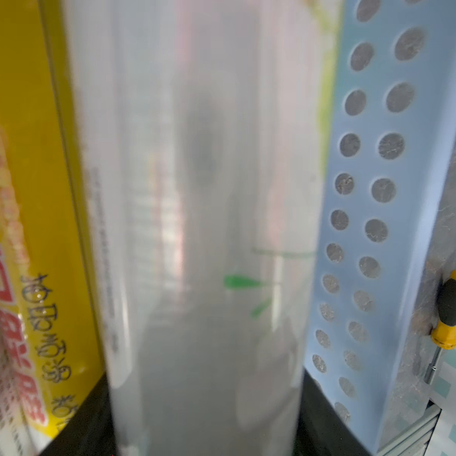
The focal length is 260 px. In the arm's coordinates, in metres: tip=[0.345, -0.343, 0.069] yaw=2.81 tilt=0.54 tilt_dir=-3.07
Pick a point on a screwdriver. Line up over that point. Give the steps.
Screwdriver: at (455, 298)
Where the gripper would land: (184, 339)
Error right in the image ≈ 0.365 m
Error up in the image ≈ -0.091 m, after correcting for the viewing angle (in raw pixels, the point is above the landing spot)
Image right, in the arm's axes = (cos(yaw), sin(yaw)) = (cos(2.81), sin(2.81)) = (-0.946, 0.326)
Image up, in the arm's axes = (-sin(yaw), cos(yaw)) = (-0.326, -0.946)
Move = error right × image right + error up × image up = 0.365 × (-0.946, 0.326) + (-0.091) × (-0.326, -0.946) = (-0.316, 0.205) m
New position = tip + move = (0.345, -0.343) + (-0.316, 0.205) = (0.029, -0.138) m
Length of the move = √((-0.316)² + 0.205²) = 0.377 m
Already lined up (within 0.02 m)? 0.377 ≥ 0.02, so no
